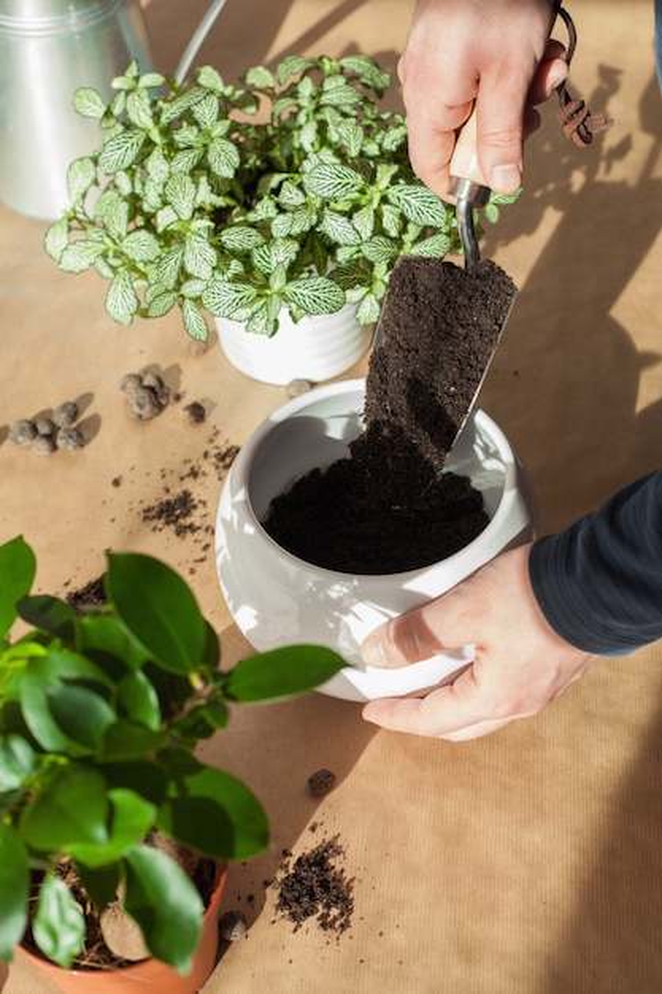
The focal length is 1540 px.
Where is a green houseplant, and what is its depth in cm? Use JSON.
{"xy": [250, 196], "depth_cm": 115.6}
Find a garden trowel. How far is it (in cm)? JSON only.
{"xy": [438, 326], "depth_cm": 96.7}
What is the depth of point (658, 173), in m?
1.377
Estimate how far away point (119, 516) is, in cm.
112.9
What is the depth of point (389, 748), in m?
0.999
